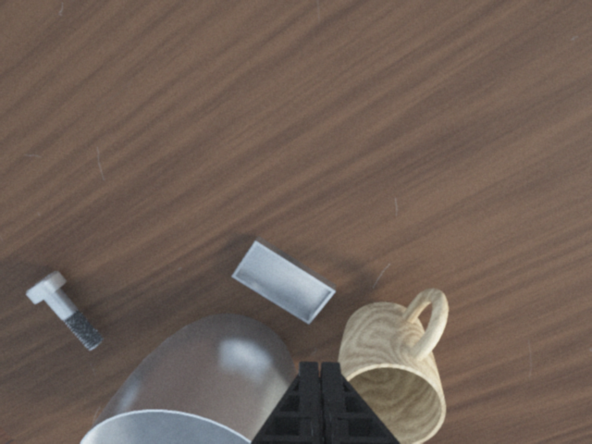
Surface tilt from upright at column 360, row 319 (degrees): 6 deg
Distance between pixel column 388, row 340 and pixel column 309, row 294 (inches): 3 inches
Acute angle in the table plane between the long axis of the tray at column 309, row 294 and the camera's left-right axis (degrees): 32 deg
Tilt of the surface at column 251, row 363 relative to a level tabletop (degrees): 84 deg
